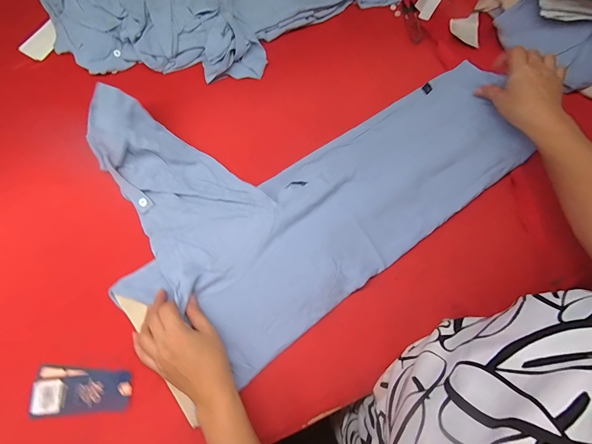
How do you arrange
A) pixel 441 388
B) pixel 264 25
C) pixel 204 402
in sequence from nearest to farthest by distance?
pixel 441 388, pixel 204 402, pixel 264 25

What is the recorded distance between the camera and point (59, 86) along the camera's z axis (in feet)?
1.54

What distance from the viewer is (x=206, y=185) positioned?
1.433 feet

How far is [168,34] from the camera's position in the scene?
1.570ft

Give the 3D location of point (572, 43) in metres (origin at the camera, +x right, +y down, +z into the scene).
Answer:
(0.432, -0.281, 0.471)

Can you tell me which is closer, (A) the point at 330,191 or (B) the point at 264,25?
(A) the point at 330,191

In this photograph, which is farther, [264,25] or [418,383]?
[264,25]

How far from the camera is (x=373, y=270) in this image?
16.21 inches

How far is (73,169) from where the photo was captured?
0.45m

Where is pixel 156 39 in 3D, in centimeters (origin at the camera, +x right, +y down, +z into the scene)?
(-23.8, -31.1, 47.4)

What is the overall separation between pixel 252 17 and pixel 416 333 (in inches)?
22.77

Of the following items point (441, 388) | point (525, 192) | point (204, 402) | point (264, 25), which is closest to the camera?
point (441, 388)

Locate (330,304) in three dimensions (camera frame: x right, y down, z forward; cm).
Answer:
(4.5, 10.9, 40.0)

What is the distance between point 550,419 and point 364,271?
0.23m

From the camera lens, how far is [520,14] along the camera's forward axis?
1.536 ft

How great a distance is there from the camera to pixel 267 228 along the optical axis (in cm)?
40.3

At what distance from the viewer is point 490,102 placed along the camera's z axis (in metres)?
0.46

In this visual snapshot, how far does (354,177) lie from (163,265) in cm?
29.8

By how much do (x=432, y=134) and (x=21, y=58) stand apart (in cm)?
72.2

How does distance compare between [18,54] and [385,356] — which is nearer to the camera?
[385,356]

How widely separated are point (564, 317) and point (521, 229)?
260mm

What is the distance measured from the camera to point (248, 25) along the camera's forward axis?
0.49m

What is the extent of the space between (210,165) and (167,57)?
0.21 m
